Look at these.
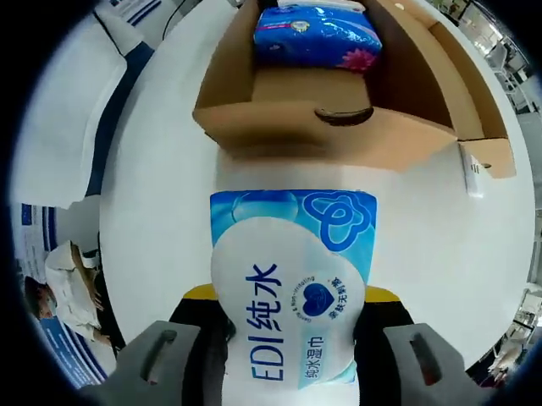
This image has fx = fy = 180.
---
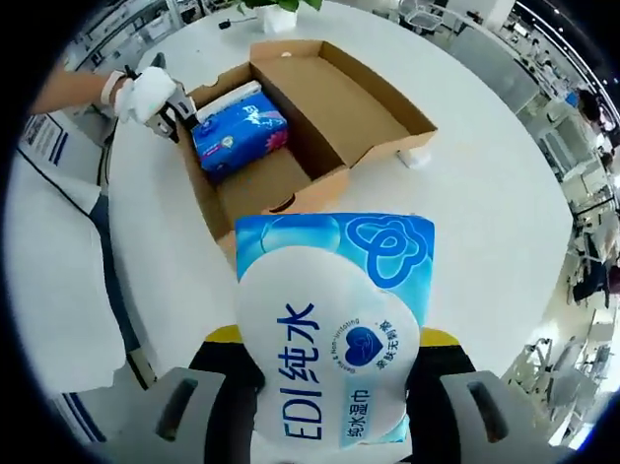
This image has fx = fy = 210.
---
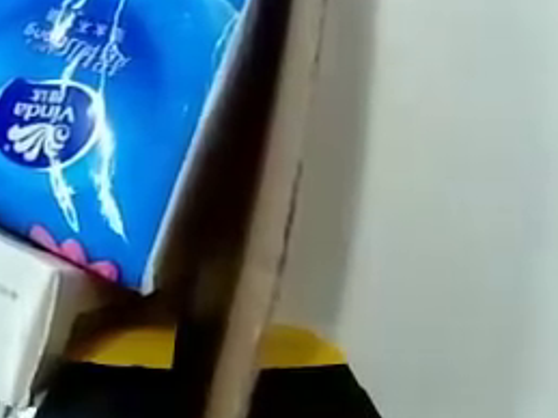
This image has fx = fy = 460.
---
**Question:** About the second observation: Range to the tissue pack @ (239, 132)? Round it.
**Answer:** About 25 cm.

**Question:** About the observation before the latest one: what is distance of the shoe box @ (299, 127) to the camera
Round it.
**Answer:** Its depth is about 25 cm.

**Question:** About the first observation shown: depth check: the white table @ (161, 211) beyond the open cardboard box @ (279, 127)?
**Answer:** Yes.

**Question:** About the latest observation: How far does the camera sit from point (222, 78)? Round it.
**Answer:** About 8 cm.

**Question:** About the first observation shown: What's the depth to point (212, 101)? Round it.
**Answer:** 9 cm, roughly.

